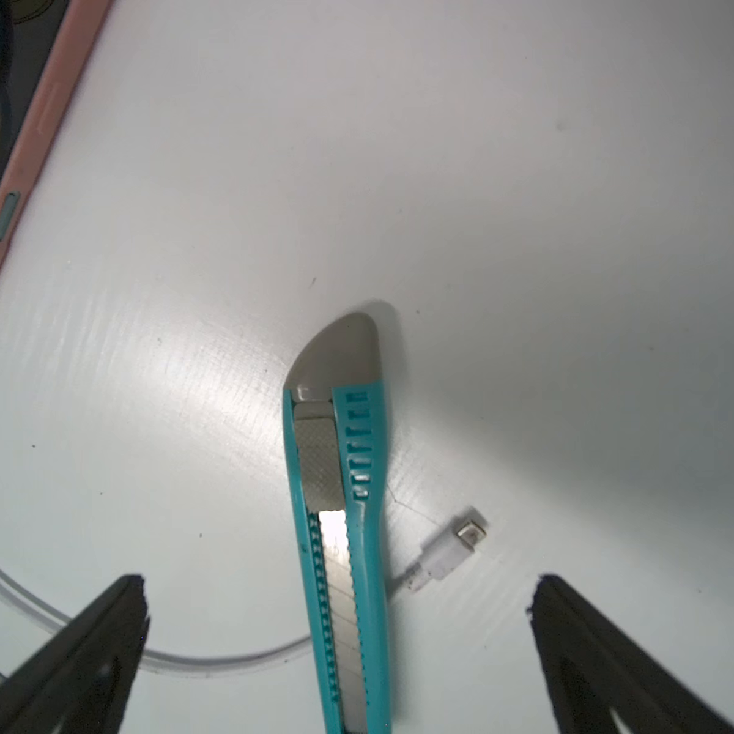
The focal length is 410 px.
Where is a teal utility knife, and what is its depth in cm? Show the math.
Position in the image: (336, 411)
Opposite edges: (295, 525), (380, 522)
Size in pixels = √((380 - 295)² + (525 - 522)²) = 85 px
Physical size ≈ 2.9 cm
Depth = focal length · physical size / size in pixels = 410 · 2.9 / 85 = 14.0 cm
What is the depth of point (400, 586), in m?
0.152
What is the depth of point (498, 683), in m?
0.151
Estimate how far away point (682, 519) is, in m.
0.126
